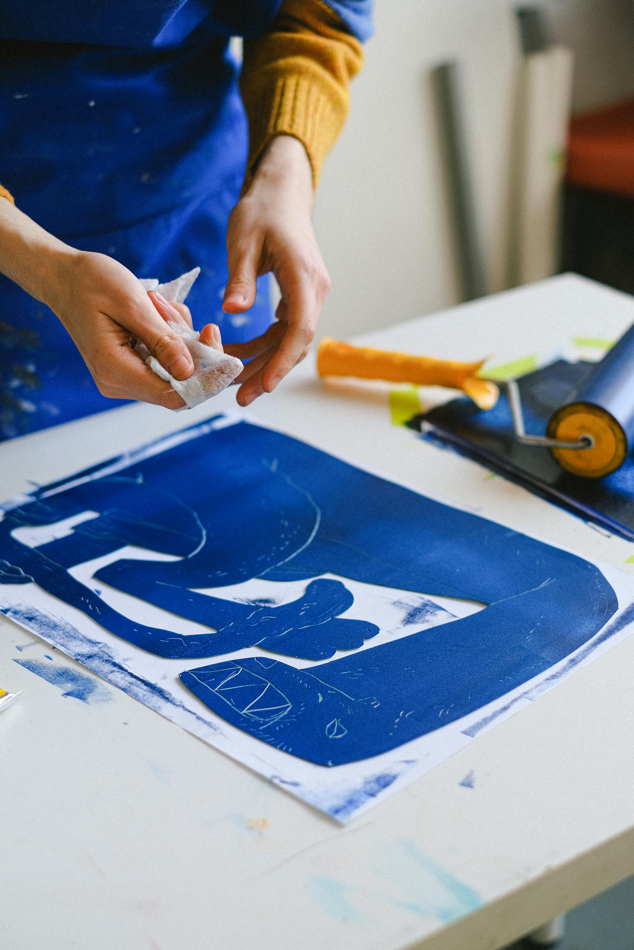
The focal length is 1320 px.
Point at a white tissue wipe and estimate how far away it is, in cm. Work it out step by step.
Location: (201, 353)
Endpoints: (166, 284), (208, 398)
Span in pixels = sqrt((208 - 166)**2 + (398 - 284)**2) = 121 px
True span ~ 8.0 cm
Distance = focal length * true span / span in pixels = 1320 * 8.0 / 121 = 87.3 cm
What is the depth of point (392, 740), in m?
0.76
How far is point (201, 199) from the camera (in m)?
1.13
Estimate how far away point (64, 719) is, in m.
0.79
